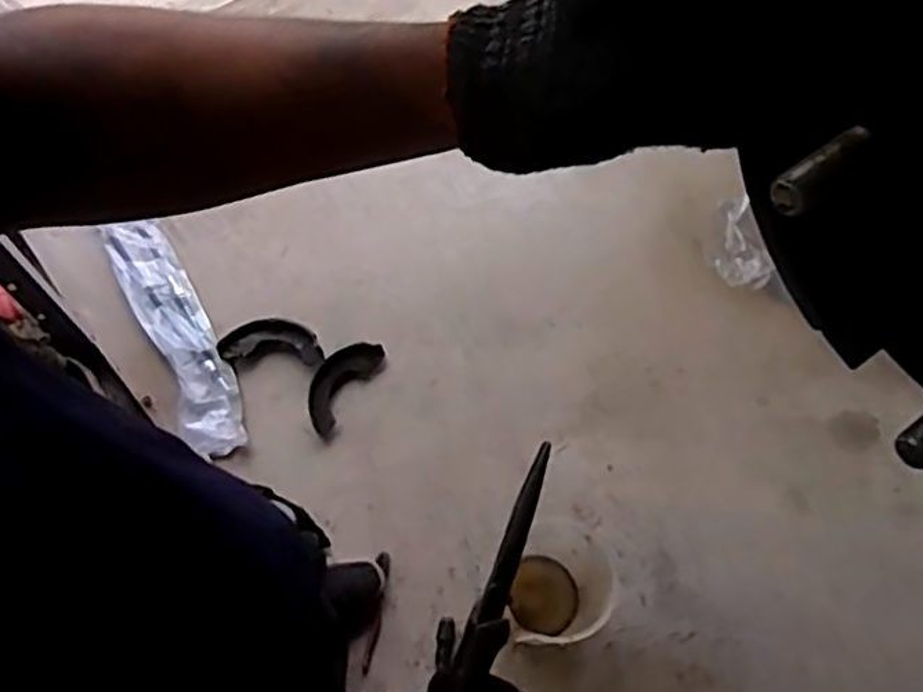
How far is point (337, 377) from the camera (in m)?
1.577
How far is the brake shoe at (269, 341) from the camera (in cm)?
163.1
